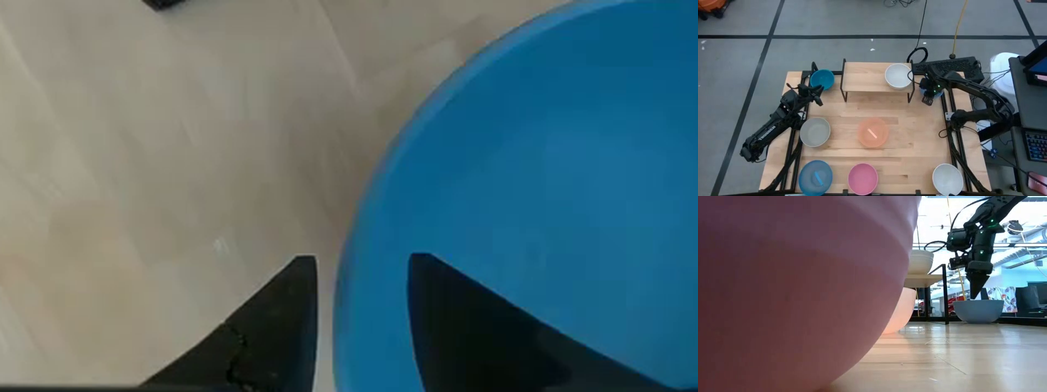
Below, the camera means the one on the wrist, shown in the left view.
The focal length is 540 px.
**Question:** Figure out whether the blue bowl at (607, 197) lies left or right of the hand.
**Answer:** Confirmed: right.

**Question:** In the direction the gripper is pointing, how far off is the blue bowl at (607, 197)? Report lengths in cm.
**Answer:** Around 6.5 cm forward.

